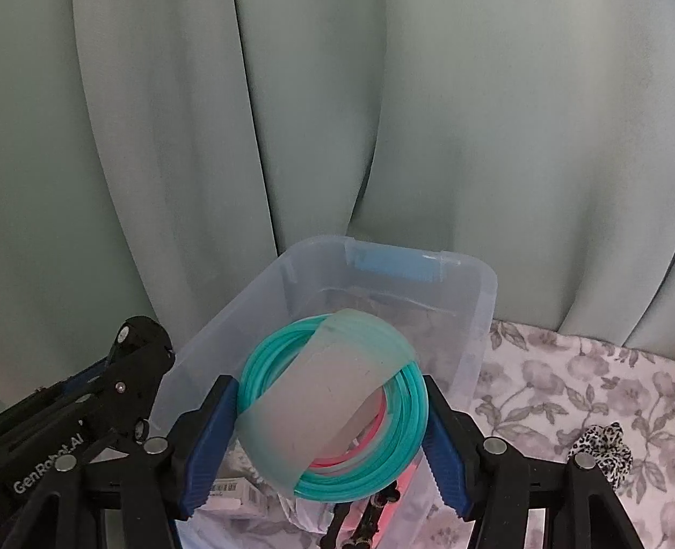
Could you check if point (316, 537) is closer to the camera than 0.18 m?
No.
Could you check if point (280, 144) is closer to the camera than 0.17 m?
No.
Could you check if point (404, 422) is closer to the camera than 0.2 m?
Yes.
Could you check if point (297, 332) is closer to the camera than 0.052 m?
No.
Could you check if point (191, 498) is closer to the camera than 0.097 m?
Yes.
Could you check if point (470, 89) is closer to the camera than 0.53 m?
Yes.
